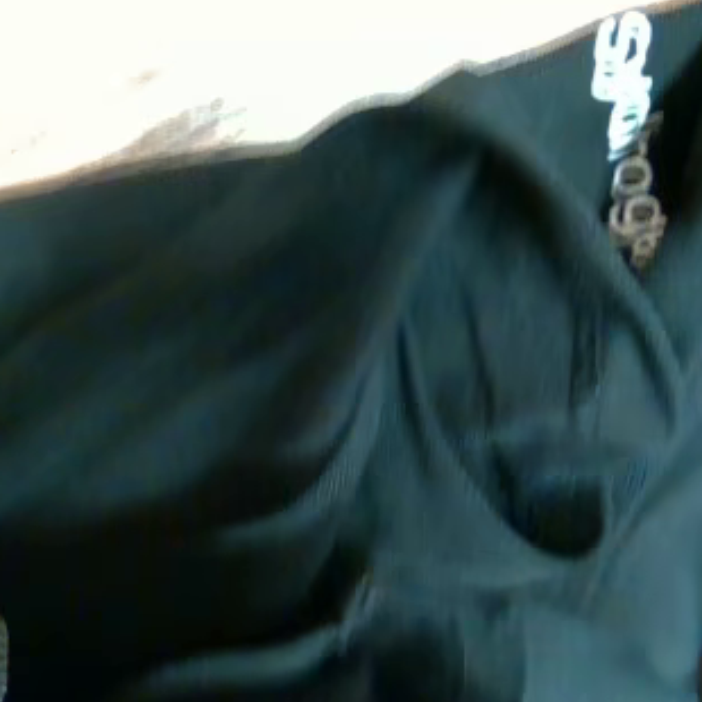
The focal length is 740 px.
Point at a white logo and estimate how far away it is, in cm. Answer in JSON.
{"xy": [623, 32], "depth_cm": 15.9}
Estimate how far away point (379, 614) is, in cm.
16.4
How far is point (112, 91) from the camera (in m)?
0.15
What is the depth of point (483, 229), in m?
0.15
